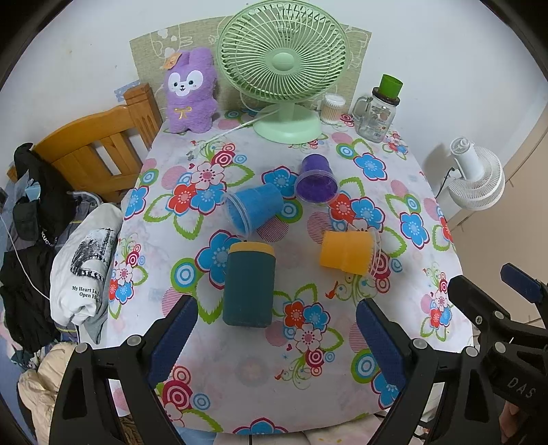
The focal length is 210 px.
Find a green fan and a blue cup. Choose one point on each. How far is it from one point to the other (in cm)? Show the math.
Green fan: at (276, 64), depth ≈ 24.5 cm
Blue cup: at (248, 207), depth ≈ 29.6 cm
Offset across the image ≈ 23.3 cm
Depth offset = 29.6 - 24.5 = 5.1 cm
Straight-line distance = sqrt(offset across the image^2 + depth offset^2) = sqrt(23.3^2 + 5.1^2) = 23.9 cm
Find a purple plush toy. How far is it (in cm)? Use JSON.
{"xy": [189, 84], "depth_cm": 35.7}
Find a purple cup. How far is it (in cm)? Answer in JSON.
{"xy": [316, 186], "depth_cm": 37.0}
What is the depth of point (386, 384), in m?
0.245
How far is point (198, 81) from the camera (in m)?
0.359
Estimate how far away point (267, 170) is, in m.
0.413
